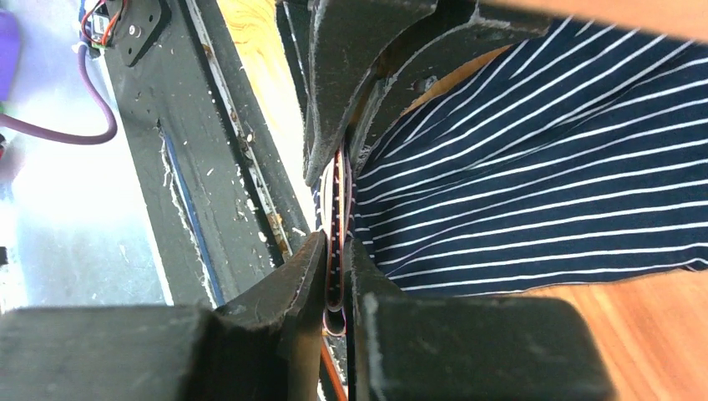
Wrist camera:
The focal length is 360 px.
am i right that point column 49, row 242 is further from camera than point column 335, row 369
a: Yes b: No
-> a
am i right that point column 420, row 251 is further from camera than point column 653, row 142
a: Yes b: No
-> a
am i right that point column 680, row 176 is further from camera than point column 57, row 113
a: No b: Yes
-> a
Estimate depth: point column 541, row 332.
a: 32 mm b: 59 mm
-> a
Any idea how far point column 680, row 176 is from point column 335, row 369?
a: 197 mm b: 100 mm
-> a
